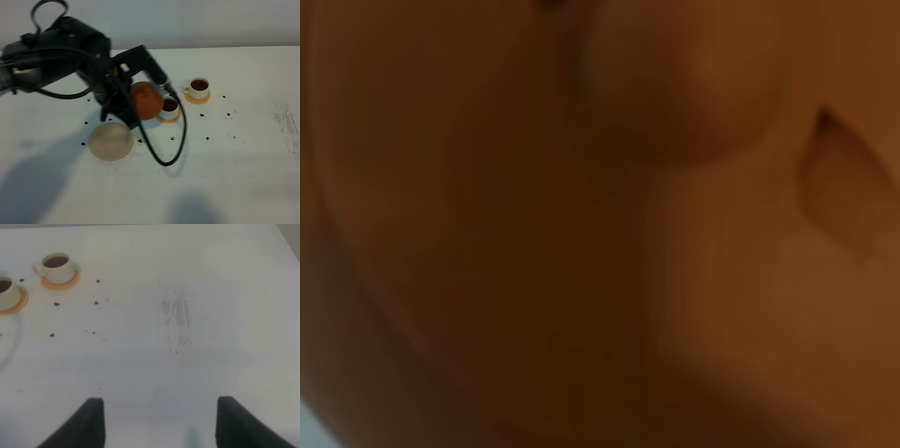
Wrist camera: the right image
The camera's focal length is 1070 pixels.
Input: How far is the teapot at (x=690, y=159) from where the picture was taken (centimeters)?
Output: 8.6 cm
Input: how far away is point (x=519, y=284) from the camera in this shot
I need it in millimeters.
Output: 89 mm
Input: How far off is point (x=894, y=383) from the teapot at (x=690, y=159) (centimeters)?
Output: 2.6 cm
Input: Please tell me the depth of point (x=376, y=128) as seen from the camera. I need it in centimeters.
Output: 9.1 cm
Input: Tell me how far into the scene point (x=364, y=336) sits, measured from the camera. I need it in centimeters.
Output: 9.4 cm
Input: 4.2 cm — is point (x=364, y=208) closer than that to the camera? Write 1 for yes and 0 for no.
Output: 0
